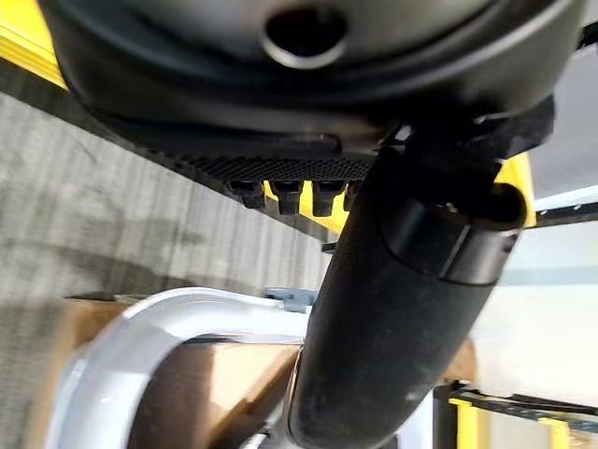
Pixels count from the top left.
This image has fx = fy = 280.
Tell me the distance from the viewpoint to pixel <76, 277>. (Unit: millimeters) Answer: Roughly 466 millimeters from the viewpoint.
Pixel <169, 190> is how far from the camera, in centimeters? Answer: It's 59.0 centimeters away.
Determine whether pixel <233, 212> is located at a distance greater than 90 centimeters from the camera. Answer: No.
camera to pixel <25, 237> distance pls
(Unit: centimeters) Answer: Roughly 42.6 centimeters.
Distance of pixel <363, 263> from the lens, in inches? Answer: The depth is 2.5 inches.
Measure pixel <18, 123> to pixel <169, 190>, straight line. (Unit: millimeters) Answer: Around 238 millimeters.
